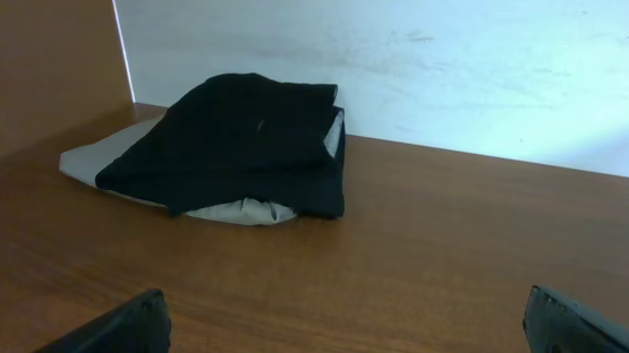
Compared with the fingertips, the dark garment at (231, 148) sits off to the side by 0.147 m left.
In the pointing direction, the distance still to close between the jaws and the dark garment is 0.353 m.
